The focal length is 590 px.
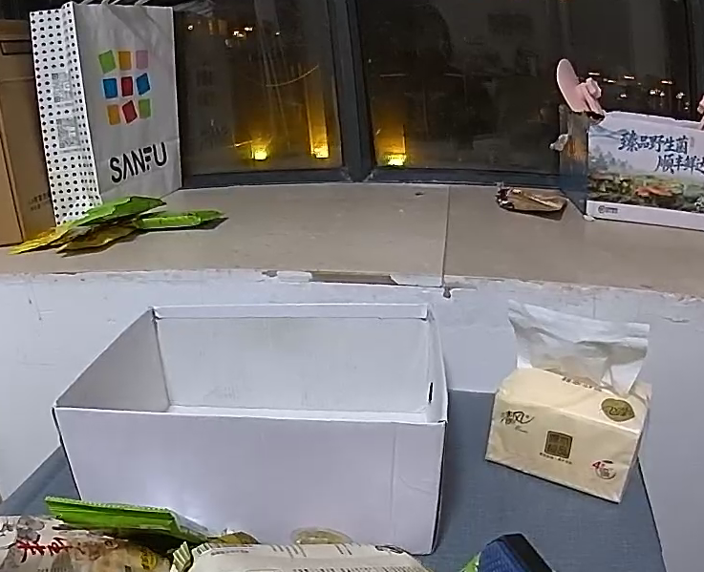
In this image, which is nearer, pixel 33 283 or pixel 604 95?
pixel 33 283

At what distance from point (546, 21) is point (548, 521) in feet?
2.939

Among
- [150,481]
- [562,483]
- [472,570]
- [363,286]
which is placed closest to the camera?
[472,570]

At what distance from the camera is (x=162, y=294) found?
2.191 feet

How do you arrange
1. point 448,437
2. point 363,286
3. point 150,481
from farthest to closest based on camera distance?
point 363,286 > point 448,437 > point 150,481

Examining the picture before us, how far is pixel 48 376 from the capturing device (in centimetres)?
75.0

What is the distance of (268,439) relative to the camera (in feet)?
1.238

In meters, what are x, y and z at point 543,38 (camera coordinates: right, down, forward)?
(0.372, -0.464, 0.993)

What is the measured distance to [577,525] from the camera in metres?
0.428

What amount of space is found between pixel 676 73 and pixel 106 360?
3.594 feet

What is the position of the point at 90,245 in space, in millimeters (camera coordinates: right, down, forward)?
(-366, -64, 774)

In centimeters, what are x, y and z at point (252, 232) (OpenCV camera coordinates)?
(-13.5, -7.5, 80.4)

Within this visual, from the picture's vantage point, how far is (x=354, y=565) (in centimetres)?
32.2

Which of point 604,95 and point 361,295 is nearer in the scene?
point 361,295

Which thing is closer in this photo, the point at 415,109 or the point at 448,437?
the point at 448,437

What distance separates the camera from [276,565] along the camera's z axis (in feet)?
0.956

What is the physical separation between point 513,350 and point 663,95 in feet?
2.365

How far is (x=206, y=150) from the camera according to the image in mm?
1199

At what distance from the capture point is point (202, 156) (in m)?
1.206

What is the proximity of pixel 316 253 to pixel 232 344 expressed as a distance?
0.168m

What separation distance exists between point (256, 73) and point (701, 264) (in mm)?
873

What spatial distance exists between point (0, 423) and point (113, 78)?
2.074 ft

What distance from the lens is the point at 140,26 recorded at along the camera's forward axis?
0.989 m
